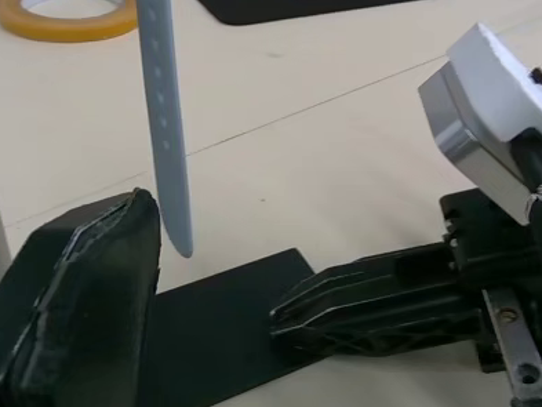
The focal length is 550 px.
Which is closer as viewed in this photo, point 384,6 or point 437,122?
point 437,122

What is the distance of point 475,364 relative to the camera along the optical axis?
20.7cm

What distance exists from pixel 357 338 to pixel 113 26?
12.80 inches

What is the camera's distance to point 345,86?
36.8 centimetres

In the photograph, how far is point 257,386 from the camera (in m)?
0.201

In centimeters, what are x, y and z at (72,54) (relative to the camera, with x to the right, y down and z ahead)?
(-14.6, -11.0, 40.2)

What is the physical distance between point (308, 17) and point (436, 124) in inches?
13.03

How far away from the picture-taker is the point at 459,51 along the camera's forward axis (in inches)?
6.17

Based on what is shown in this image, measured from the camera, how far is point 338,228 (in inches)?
10.38

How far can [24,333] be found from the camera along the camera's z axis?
0.194 feet

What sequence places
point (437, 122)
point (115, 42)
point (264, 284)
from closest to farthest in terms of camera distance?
point (437, 122) < point (264, 284) < point (115, 42)

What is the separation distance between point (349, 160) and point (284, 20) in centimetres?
19.6

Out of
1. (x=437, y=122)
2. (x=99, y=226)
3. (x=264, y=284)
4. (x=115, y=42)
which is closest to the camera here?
(x=99, y=226)

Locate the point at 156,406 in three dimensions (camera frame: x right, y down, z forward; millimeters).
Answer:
(-39, 69, 192)

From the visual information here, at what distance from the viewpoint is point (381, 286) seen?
0.660 feet

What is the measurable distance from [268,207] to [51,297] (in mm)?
215

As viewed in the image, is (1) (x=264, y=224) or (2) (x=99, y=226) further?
(1) (x=264, y=224)

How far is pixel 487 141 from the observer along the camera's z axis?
0.460ft

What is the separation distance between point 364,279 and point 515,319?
57 mm

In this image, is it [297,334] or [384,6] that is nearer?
[297,334]

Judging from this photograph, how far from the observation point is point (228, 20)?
1.439 ft

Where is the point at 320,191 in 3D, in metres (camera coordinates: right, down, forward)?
(0.026, -0.007, 0.285)

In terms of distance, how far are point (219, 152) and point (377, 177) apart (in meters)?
0.089
